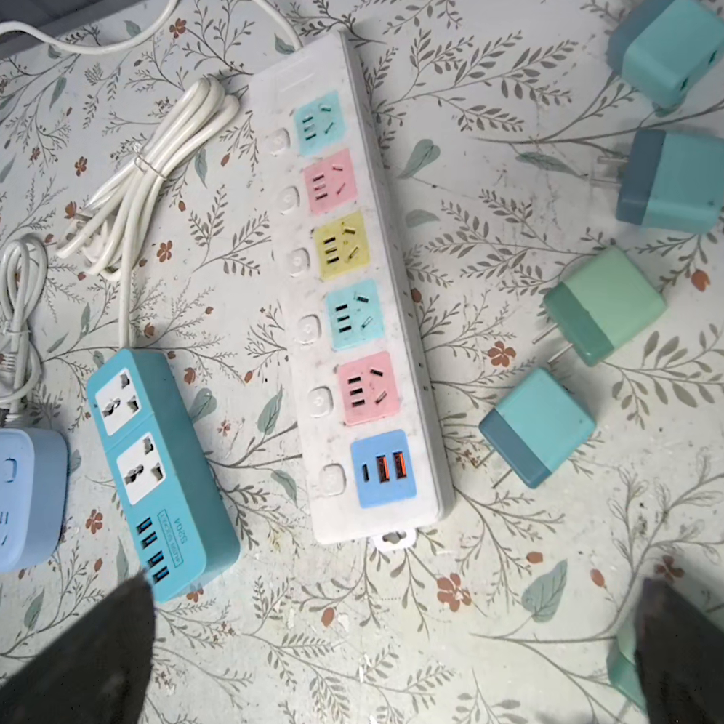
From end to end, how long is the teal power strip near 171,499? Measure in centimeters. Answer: roughly 16.1 cm
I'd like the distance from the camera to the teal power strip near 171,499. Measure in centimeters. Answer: roughly 31.2 cm
